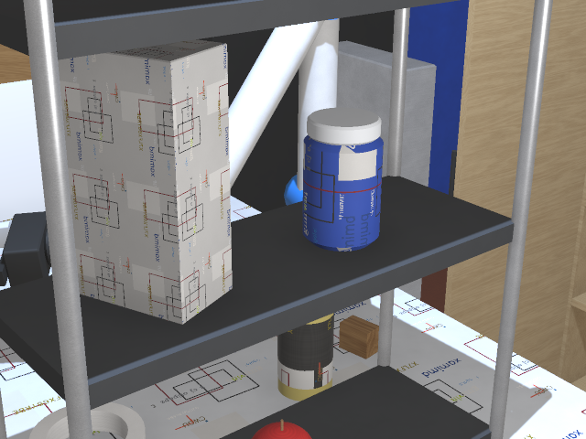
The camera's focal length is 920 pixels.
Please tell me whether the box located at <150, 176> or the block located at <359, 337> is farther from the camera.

The block.

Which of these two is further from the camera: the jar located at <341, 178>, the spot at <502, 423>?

The spot at <502, 423>.

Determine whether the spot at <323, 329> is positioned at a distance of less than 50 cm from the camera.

No.

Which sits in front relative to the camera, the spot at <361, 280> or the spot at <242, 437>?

The spot at <361, 280>.

